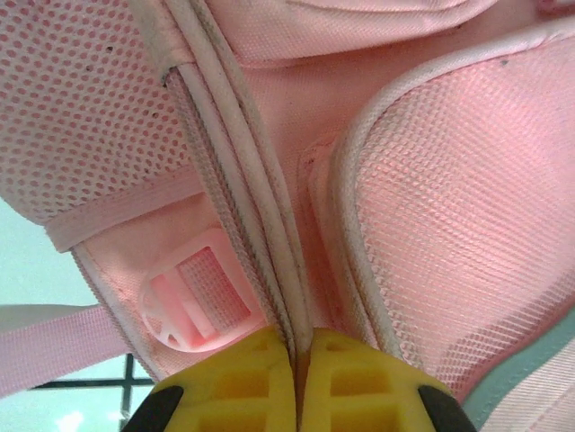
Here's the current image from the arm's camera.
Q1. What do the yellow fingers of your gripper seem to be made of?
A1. Plastic or rubber

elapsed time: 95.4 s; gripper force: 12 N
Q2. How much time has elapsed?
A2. 95.4 s

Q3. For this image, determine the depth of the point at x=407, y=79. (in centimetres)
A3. 8.5 cm.

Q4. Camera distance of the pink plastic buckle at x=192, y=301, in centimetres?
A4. 9.3 cm.

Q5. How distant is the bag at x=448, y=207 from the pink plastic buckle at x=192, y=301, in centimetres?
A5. 7.2 cm.

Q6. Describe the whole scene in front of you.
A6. A worn pink bag with mesh panels, piped seams and a plastic buckle fills most of the view. My yellow gripper fingers are at the bottom, closed around or right by a raised seam of the bag. A pale tiled floor with dark grout lines shows at the left.

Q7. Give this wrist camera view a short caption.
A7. Gripper at a pink bag's seam

